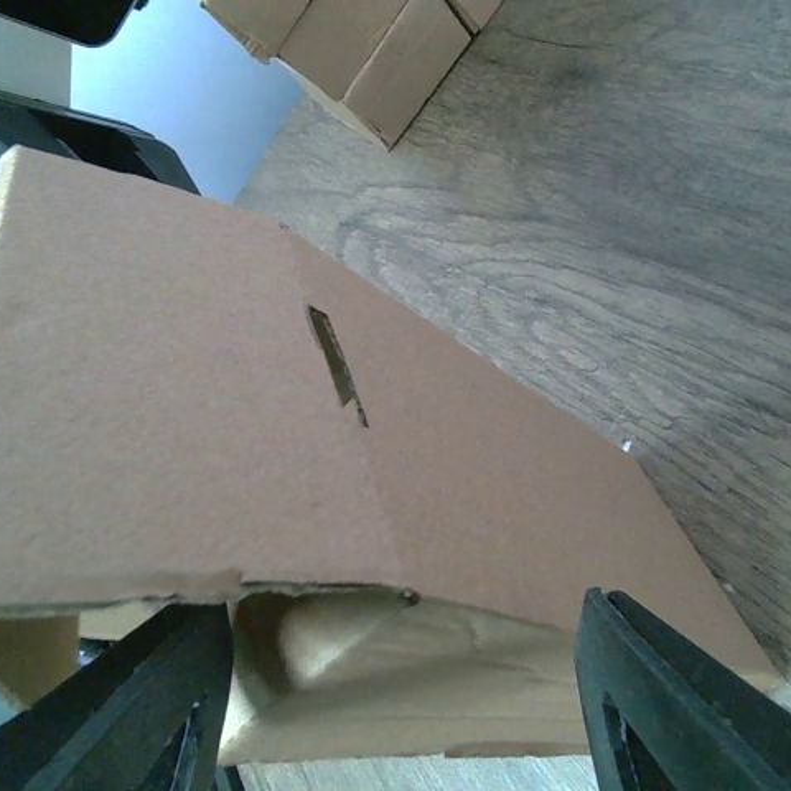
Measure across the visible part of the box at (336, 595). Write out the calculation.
Physical size ~ 10.0 cm
Opposite edges: (288, 759), (418, 316)
Size in the image = sqrt((418 - 288)**2 + (759 - 316)**2) = 462 px
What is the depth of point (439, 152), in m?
0.43
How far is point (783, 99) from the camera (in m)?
0.27
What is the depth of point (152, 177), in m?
0.18
